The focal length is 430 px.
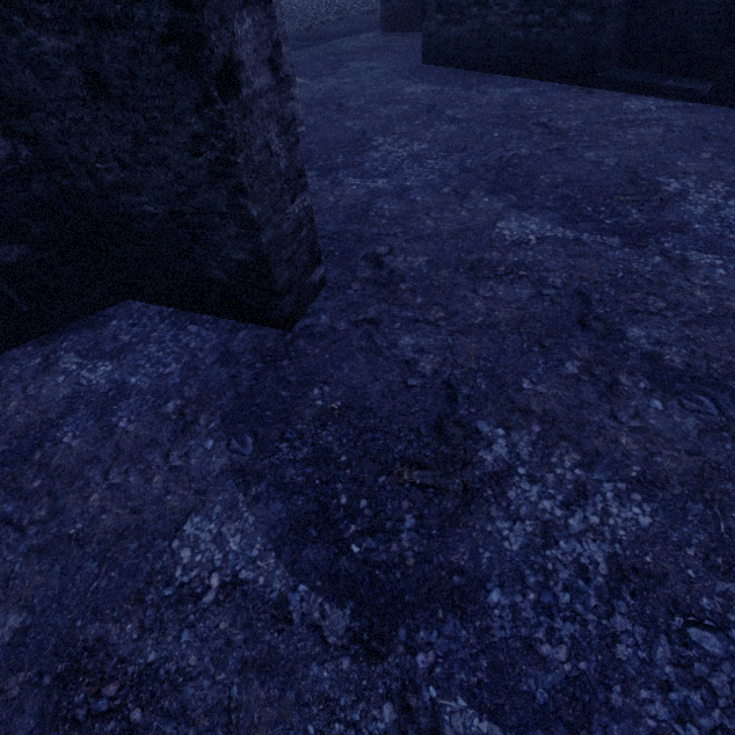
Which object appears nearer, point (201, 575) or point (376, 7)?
point (201, 575)

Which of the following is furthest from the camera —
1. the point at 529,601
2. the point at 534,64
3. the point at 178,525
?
the point at 534,64

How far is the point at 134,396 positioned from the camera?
286 centimetres

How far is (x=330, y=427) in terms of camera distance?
8.23 feet

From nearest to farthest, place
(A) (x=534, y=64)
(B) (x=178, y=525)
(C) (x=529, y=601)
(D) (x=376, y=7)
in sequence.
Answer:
(C) (x=529, y=601) → (B) (x=178, y=525) → (A) (x=534, y=64) → (D) (x=376, y=7)

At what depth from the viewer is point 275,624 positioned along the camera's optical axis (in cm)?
185

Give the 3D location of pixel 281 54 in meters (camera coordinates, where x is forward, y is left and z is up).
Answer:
(2.35, 0.48, 1.74)

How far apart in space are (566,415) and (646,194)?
271 centimetres

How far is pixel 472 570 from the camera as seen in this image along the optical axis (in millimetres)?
1912

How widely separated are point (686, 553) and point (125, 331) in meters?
3.73

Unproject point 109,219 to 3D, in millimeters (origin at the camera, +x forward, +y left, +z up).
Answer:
(2994, 1837, 1058)

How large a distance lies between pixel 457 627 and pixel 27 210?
3.66 m

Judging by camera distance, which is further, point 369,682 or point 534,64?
point 534,64

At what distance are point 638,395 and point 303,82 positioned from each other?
338 inches

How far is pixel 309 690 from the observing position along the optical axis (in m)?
1.68

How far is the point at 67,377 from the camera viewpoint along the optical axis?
307 centimetres

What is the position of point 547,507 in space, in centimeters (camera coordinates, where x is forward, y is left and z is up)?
(206, -83, -65)

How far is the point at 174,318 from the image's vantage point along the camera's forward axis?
3.42 meters

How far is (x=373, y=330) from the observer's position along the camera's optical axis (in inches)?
120

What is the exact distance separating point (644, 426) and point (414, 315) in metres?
1.53

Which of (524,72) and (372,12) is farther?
(372,12)

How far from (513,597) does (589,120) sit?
5.56m

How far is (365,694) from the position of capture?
1.66 m
